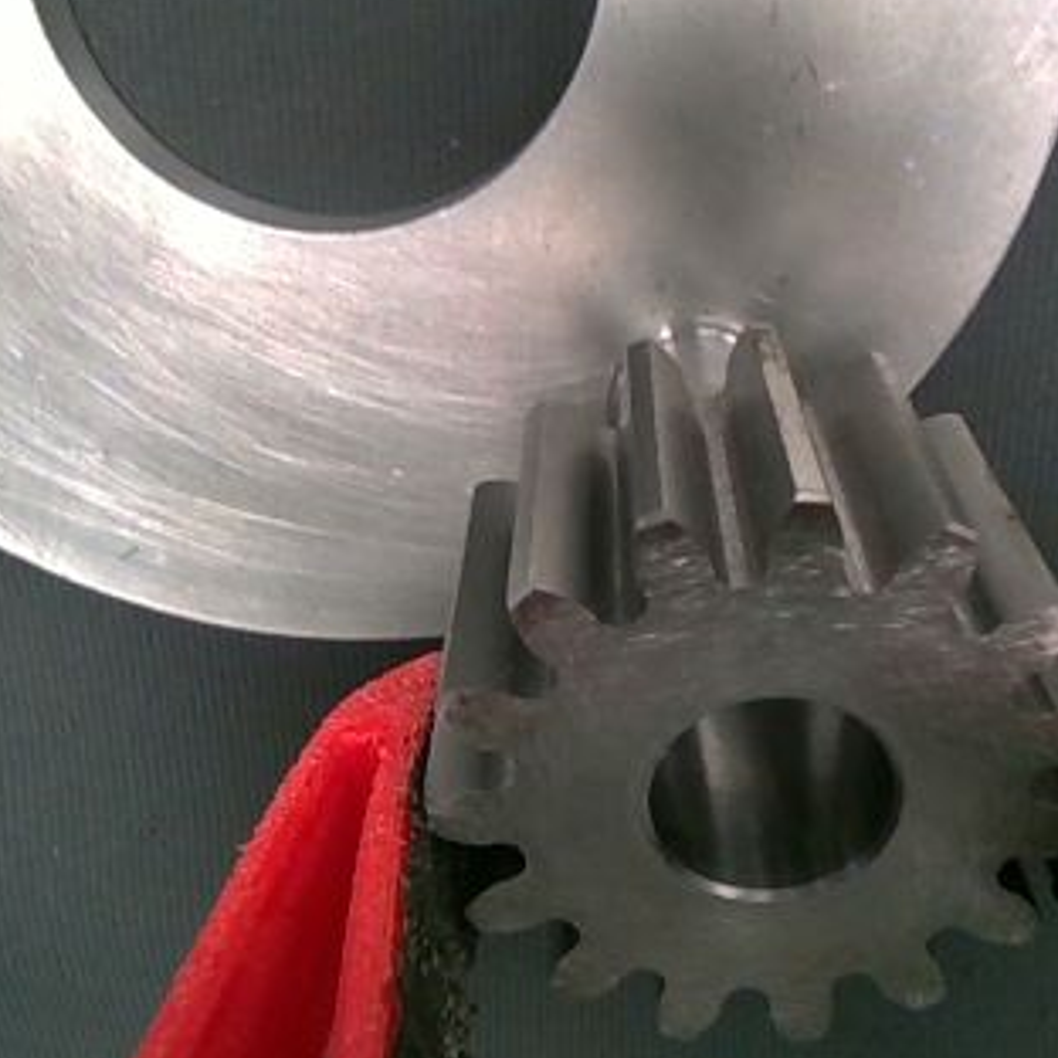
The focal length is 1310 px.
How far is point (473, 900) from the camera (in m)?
0.081
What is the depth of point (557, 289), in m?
0.121
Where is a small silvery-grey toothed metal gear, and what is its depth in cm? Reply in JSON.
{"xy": [768, 690], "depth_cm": 7.5}
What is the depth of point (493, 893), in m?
0.080
